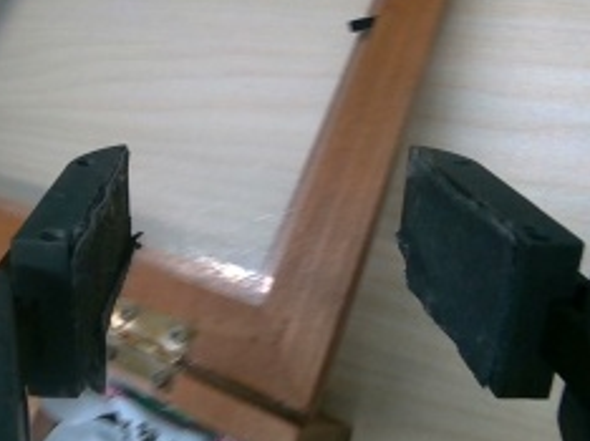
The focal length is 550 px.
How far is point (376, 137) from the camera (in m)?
0.140
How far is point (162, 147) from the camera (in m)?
0.219
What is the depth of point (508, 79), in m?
0.171
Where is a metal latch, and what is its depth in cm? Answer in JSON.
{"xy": [150, 336], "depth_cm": 13.1}
